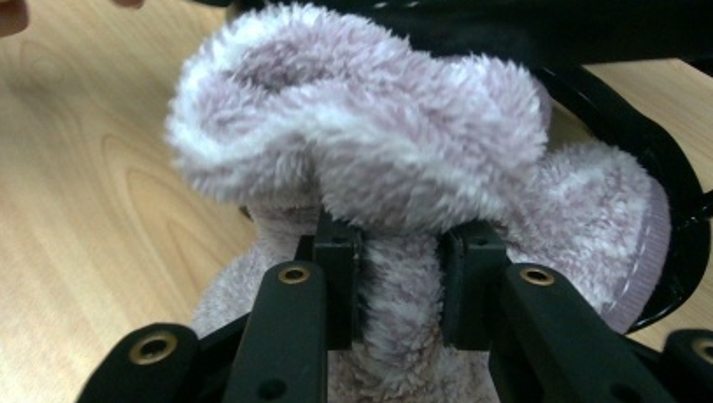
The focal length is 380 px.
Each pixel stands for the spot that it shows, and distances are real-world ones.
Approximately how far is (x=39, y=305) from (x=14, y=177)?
0.070m

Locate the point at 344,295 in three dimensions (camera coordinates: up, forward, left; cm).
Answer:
(-1.9, 7.6, 0.2)

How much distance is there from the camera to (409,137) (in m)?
0.079

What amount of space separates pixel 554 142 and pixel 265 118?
24.1cm

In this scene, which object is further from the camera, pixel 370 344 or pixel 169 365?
pixel 370 344

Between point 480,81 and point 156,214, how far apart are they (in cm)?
16.0

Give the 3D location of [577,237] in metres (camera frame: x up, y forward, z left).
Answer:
(-0.011, 0.111, -0.065)

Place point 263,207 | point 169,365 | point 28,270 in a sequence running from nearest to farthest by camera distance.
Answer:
point 169,365 < point 263,207 < point 28,270

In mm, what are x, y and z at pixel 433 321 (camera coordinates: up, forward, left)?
(-27, 85, -17)

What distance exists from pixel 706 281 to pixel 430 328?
0.233 meters

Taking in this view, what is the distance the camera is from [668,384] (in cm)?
5.7

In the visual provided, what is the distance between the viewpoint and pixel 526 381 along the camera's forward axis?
0.211 ft

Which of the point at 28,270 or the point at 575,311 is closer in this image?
the point at 575,311

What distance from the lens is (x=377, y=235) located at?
0.284 feet

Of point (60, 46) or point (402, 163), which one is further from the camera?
point (60, 46)

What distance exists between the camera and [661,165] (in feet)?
0.770

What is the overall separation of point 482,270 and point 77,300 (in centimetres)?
16.1

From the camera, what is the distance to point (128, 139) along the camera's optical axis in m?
0.204

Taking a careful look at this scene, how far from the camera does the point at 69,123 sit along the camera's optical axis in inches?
7.99

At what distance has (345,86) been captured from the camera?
0.270 ft

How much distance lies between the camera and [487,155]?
0.085 m

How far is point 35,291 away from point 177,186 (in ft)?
0.234

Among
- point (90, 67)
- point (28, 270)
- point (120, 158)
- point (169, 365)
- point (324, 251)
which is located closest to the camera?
point (169, 365)
